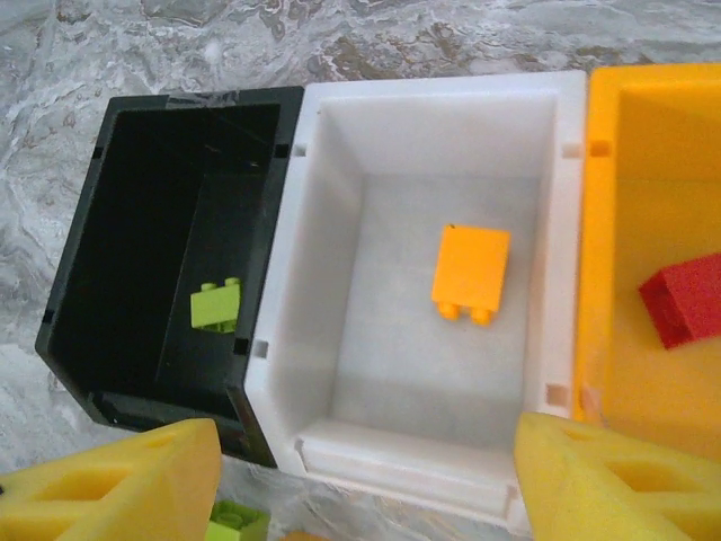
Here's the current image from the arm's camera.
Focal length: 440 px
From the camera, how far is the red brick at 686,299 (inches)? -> 7.0in
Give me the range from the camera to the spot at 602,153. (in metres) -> 0.159m
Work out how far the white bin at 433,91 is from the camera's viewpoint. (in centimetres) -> 18.6cm
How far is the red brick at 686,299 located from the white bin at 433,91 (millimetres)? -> 135mm
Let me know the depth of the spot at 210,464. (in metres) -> 0.089m
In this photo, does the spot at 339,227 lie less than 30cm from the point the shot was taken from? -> yes
